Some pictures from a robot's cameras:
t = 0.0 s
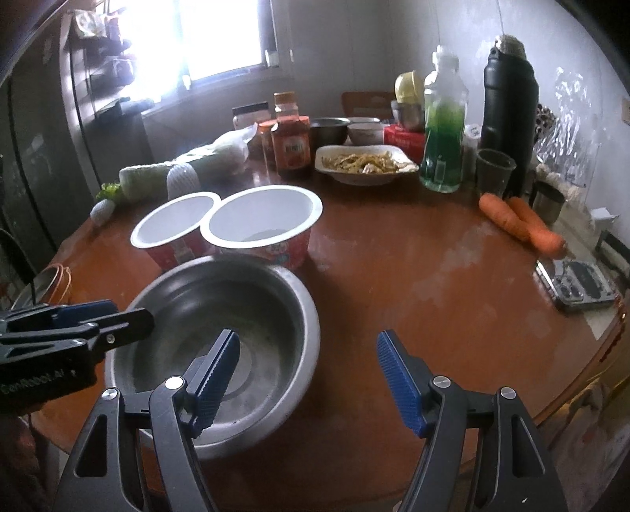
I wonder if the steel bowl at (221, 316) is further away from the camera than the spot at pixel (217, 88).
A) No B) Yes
A
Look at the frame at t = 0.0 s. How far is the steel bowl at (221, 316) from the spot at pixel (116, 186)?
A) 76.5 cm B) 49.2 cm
B
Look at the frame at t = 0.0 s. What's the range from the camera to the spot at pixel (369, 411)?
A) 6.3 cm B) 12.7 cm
B
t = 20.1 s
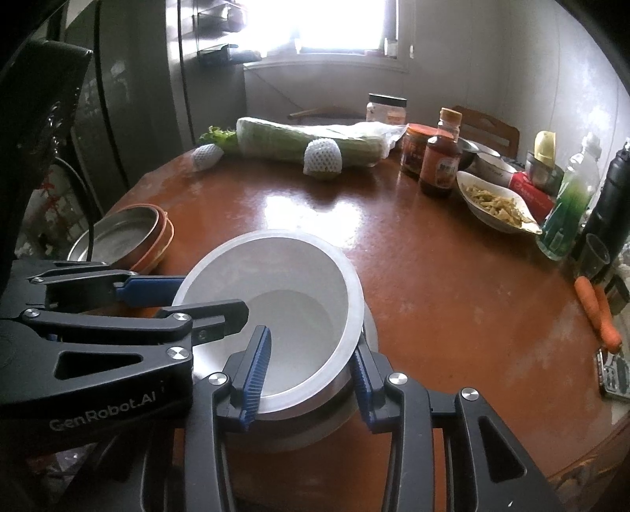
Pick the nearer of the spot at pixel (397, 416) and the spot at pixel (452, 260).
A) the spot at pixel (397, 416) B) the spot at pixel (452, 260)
A
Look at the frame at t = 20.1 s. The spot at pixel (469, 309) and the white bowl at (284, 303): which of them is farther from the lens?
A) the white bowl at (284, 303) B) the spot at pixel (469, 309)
B
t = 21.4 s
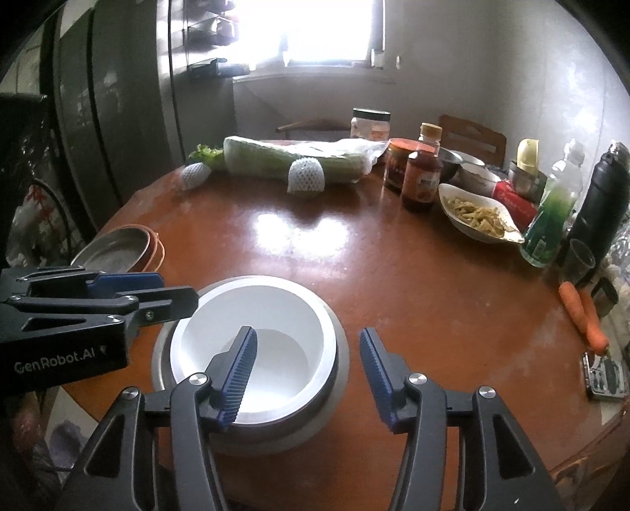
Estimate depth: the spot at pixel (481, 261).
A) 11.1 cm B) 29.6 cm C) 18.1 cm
B
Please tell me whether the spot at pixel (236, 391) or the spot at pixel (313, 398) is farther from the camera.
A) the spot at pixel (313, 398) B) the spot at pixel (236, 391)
A
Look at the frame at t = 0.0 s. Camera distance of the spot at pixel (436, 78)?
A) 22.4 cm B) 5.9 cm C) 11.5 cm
A
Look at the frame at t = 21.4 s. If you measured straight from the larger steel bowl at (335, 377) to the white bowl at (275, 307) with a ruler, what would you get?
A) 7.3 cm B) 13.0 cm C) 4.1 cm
A
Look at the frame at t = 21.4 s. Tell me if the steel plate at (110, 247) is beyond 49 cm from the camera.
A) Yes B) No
B
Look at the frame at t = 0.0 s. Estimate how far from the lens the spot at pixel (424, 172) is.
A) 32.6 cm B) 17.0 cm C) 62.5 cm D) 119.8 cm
A
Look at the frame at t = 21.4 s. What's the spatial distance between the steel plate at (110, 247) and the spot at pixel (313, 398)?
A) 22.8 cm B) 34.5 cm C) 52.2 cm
B
